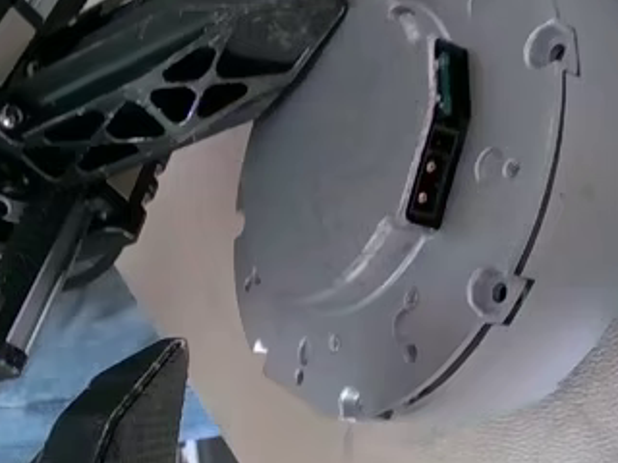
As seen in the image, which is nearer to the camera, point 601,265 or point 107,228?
point 601,265

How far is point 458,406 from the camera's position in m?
0.114

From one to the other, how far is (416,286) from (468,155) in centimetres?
2.1

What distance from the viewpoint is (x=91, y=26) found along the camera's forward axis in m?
0.151

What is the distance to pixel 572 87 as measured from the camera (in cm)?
9.8

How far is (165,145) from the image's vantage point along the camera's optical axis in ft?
0.484

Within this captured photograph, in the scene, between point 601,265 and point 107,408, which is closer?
point 107,408

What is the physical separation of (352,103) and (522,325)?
0.047m

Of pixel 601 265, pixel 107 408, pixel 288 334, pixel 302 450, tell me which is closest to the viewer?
pixel 107 408

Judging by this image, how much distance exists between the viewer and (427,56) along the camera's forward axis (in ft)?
0.366

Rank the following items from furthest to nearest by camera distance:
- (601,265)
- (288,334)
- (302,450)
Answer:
(302,450), (288,334), (601,265)

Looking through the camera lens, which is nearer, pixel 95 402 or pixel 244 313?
pixel 95 402

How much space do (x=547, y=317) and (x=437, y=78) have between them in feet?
0.122

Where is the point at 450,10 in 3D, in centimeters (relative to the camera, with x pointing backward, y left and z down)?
(-11.8, -2.2, -3.4)

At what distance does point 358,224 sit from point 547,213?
1.27 inches

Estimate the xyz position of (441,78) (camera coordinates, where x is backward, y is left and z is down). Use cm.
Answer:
(-10.9, -1.9, -2.2)

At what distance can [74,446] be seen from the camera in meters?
0.076

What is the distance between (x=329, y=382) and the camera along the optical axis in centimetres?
12.7

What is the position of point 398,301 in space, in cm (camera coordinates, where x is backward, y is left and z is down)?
(-11.6, -1.4, 1.1)

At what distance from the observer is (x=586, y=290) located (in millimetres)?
106

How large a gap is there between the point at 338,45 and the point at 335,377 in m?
0.056

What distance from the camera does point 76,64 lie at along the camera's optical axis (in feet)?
0.444

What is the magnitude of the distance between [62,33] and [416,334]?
9.6 cm
